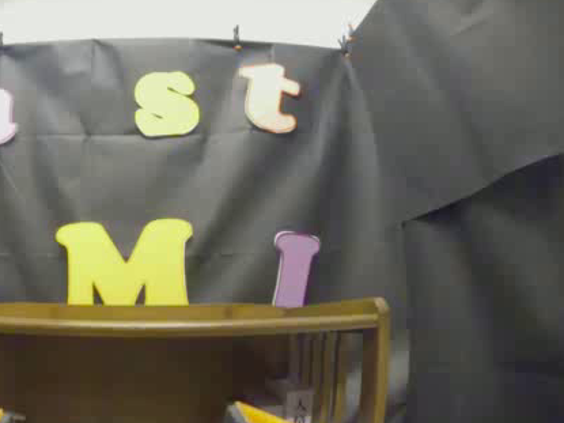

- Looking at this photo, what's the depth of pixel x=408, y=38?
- It's 116.3 cm away.
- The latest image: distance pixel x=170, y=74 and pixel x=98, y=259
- I'd say 71.1 cm.
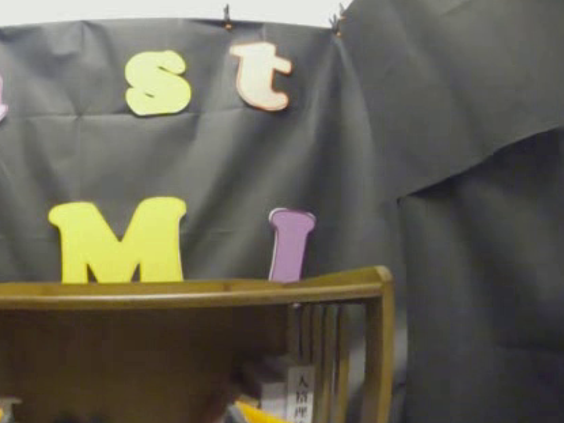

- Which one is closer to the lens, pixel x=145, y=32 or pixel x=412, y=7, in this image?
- Pixel x=412, y=7, I think.
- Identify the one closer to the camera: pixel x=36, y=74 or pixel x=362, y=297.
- Pixel x=362, y=297 is closest.
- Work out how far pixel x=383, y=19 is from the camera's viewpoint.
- The camera is 121.8 cm from pixel x=383, y=19.
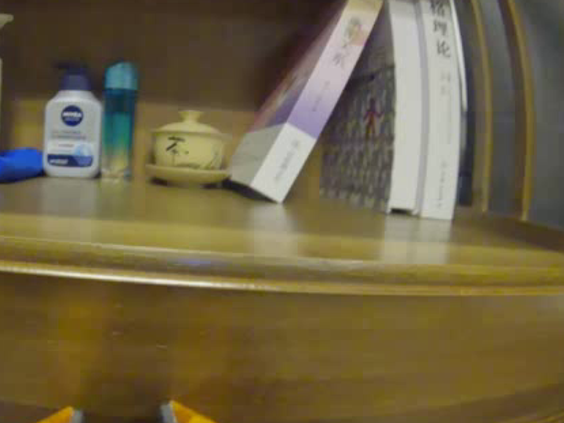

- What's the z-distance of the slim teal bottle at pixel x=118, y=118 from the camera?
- Around 43.0 cm.
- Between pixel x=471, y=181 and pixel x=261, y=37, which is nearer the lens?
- Going with pixel x=471, y=181.
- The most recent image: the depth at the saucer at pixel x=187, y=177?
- 41.6 cm from the camera.
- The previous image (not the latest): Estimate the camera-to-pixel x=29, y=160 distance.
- Looks like 99.9 cm.
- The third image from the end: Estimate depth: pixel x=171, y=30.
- 154.9 cm from the camera.
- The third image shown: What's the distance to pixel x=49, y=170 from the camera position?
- Close to 41.4 cm.
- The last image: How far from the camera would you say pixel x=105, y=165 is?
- Depth: 43.5 cm.
